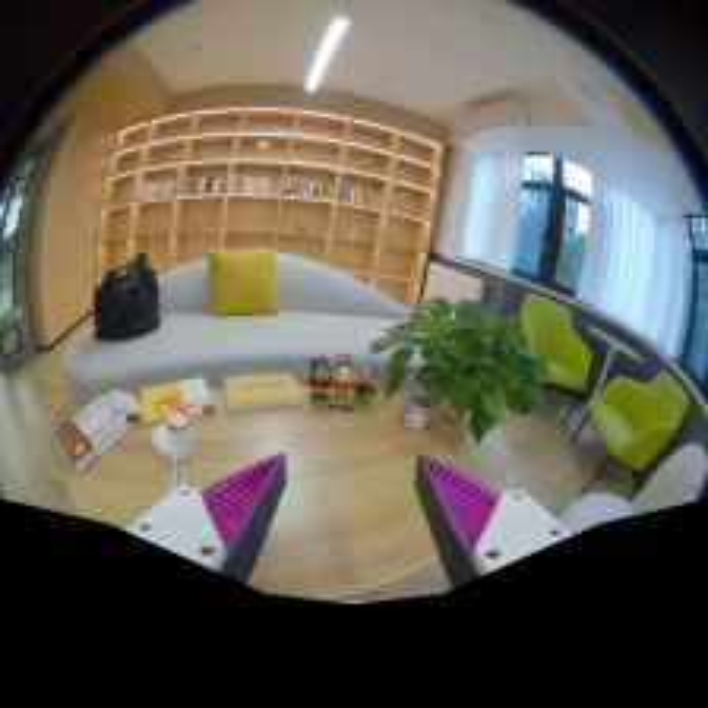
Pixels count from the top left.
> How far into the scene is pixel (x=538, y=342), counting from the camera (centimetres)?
Roughly 191.8cm from the viewpoint.
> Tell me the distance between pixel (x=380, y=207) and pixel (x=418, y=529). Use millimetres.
About 3058mm apart.
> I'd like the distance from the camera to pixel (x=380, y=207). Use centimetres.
Estimated at 277.3cm.
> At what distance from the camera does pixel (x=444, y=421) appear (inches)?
The camera is 29.4in from pixel (x=444, y=421).
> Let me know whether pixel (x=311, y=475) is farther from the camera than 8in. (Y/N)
Y
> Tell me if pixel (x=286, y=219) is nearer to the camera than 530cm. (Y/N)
Y
